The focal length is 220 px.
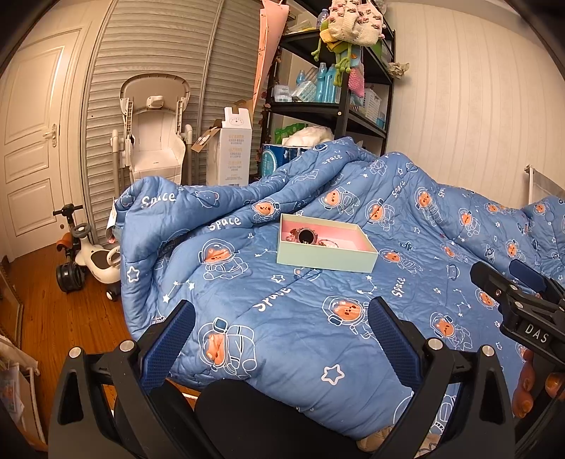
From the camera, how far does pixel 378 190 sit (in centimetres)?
59.4

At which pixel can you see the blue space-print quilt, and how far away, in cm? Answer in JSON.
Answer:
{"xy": [283, 335], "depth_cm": 25.0}

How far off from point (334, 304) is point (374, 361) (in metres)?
0.12

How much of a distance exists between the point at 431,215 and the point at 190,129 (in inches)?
55.82

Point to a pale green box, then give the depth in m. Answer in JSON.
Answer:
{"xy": [327, 260], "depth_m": 0.406}

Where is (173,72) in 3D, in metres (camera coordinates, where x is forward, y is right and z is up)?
(1.026, -0.754, 1.147)

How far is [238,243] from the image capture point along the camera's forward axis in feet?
1.41

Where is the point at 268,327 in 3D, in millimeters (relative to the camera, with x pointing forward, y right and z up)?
(258, -17, -113)

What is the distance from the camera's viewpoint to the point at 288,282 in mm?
361

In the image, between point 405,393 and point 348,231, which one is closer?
point 405,393

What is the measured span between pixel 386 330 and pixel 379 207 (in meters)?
0.58

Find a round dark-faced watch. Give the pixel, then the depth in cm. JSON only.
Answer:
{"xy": [304, 236], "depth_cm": 48.6}

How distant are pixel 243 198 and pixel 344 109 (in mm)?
655

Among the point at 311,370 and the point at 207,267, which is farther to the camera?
the point at 207,267

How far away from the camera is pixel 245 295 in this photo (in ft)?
1.00

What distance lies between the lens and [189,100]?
4.041ft

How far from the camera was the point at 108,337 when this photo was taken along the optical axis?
0.69 m

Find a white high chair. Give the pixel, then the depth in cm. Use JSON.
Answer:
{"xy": [152, 134], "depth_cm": 110.7}

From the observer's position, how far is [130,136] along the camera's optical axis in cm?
93.5

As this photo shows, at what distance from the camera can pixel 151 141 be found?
1.12m

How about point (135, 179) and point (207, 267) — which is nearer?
point (207, 267)

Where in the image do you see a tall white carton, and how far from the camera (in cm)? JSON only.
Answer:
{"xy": [231, 148], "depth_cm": 69.5}
